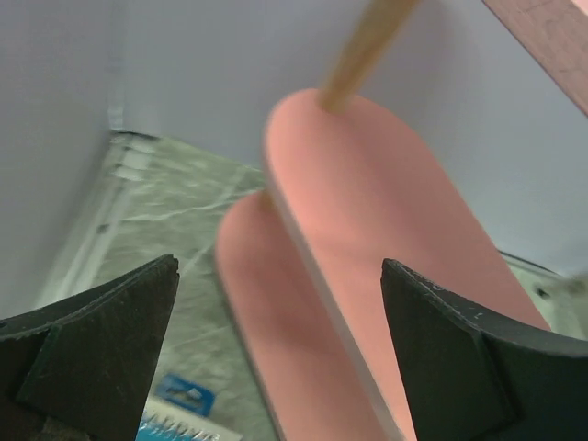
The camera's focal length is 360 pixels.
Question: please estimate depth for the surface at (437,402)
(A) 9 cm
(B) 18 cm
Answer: (A) 9 cm

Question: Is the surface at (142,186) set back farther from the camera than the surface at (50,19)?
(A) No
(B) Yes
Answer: (B) Yes

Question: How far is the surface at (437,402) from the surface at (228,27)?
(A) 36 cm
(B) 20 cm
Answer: (A) 36 cm

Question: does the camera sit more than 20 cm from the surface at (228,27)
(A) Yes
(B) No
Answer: (A) Yes

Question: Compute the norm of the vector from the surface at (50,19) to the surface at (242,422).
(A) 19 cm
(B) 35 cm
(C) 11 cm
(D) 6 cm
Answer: (B) 35 cm

